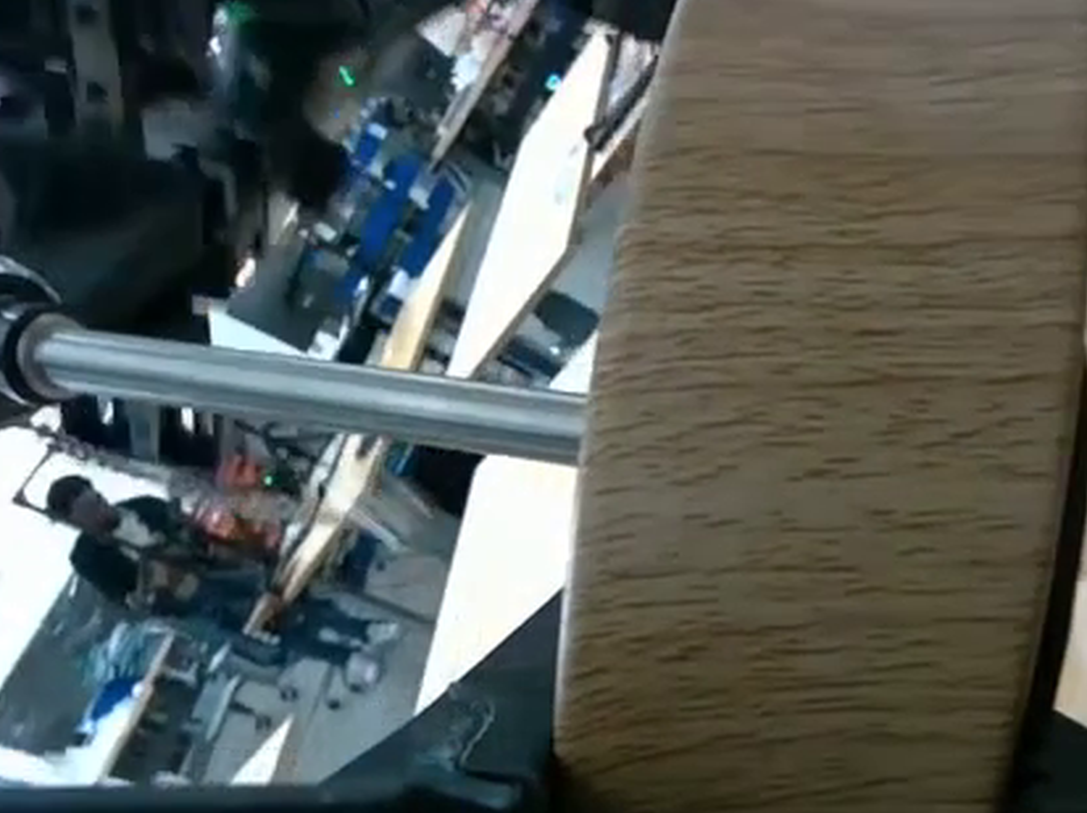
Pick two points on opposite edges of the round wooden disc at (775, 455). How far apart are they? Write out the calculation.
Real span ≈ 3.3 cm
Endpoints: (586, 434), (1062, 488)
Span in the image = √((1062 - 586)² + (488 - 434)²) = 479 px
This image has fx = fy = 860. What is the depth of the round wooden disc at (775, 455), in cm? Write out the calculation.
Depth = focal length · real span / span in the image = 860 · 3.3 / 479 = 5.9 cm
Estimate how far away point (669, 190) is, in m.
0.06
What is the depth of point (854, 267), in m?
0.06
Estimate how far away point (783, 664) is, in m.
0.06
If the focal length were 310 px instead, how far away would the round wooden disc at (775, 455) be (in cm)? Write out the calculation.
Depth = focal length · real span / span in the image = 310 · 3.3 / 479 = 2.1 cm
